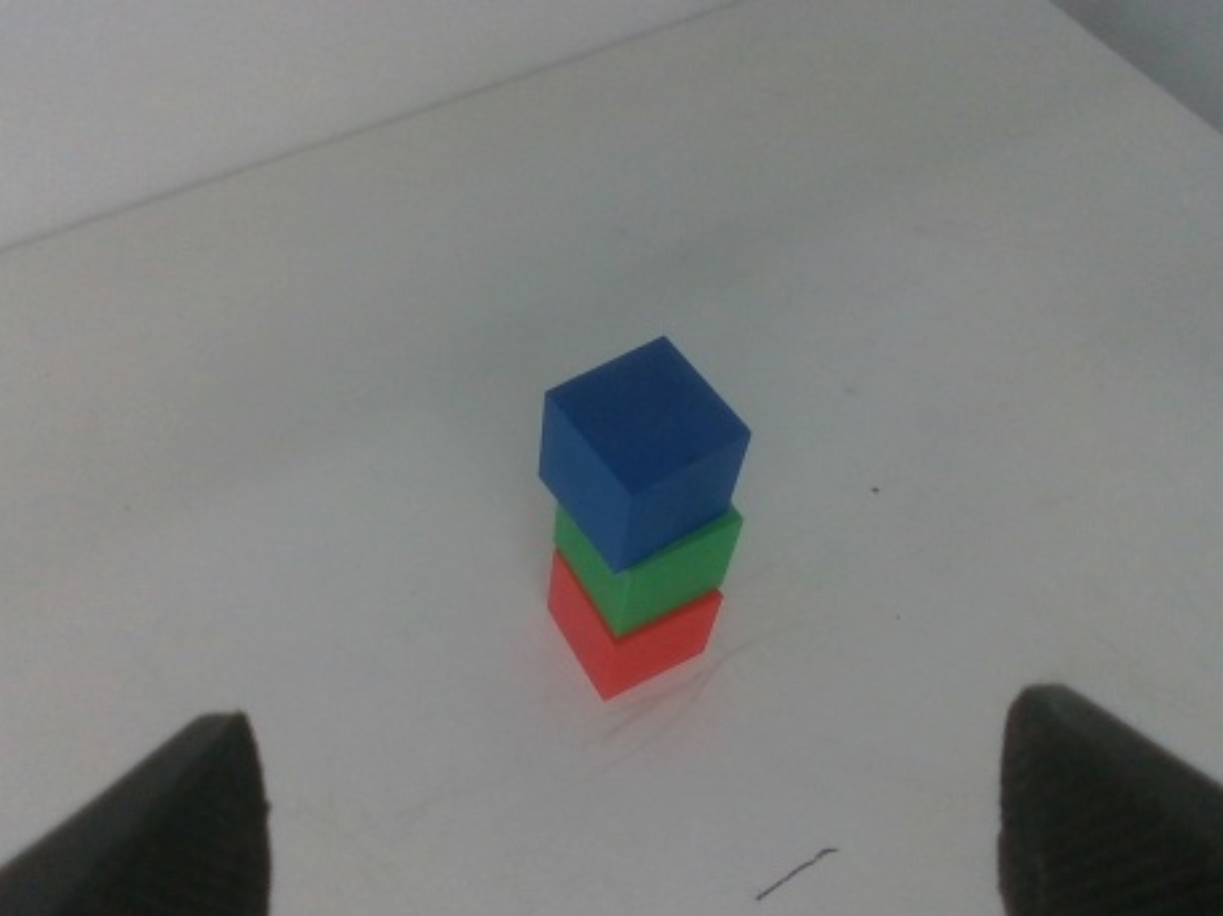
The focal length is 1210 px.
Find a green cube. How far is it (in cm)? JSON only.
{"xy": [642, 591], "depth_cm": 44.1}
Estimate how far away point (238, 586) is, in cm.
52.7
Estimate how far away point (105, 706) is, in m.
0.49
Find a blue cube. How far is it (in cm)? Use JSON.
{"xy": [642, 452], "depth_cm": 40.0}
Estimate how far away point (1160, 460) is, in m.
0.60
